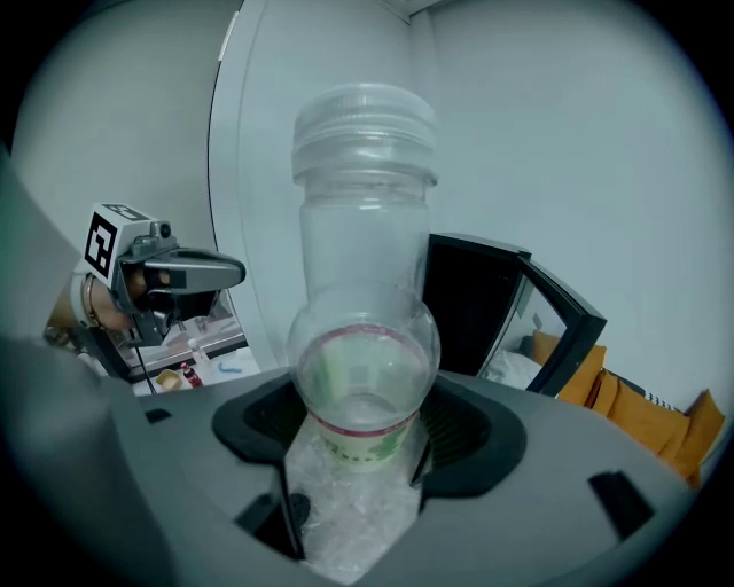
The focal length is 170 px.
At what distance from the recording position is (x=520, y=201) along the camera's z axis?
60.2cm

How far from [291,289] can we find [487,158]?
114.2 cm

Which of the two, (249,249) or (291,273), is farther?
(291,273)

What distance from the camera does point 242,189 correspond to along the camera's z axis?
469 millimetres

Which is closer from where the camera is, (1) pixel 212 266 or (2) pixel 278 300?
(1) pixel 212 266

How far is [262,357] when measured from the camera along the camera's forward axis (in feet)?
2.374

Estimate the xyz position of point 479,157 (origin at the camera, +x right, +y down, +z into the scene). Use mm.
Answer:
(573, -680, 663)

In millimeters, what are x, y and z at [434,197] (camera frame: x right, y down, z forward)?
(398, -557, 930)

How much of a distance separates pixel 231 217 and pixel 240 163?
19.0 centimetres

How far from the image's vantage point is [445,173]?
0.829 metres

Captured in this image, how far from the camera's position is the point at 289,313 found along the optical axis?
2.441ft

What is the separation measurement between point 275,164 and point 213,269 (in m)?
0.587

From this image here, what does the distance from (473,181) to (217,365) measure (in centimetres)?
171.7

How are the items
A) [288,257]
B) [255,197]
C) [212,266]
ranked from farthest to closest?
[288,257]
[255,197]
[212,266]

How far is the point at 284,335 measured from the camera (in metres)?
0.765

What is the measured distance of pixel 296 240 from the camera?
654mm

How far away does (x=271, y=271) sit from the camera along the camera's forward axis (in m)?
0.634
